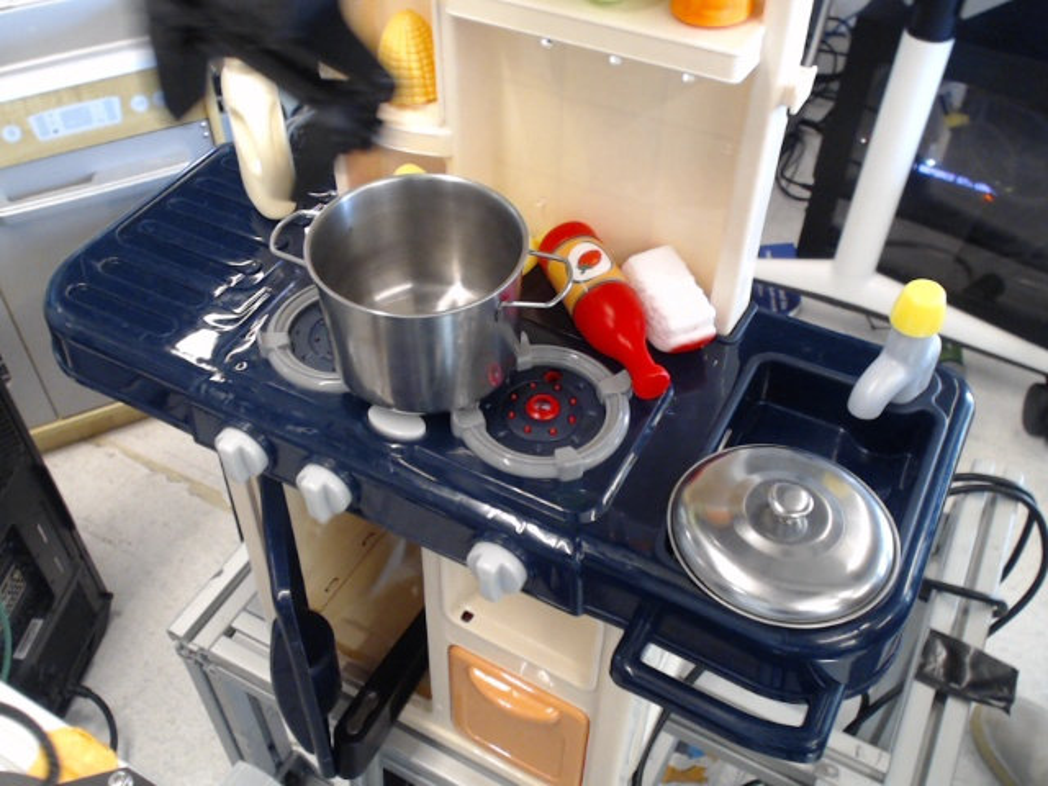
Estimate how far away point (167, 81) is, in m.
0.347
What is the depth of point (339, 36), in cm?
31.5
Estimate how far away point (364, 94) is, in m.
0.322
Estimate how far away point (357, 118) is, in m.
0.321
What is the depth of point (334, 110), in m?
0.320
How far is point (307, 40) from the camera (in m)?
0.310
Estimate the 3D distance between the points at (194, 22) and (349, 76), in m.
0.064
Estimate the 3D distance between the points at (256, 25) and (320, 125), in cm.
3.5
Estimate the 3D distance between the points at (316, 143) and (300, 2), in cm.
4.8
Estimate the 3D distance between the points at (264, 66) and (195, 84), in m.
0.041
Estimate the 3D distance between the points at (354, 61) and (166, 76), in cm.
7.9
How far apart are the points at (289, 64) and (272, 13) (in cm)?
2.5
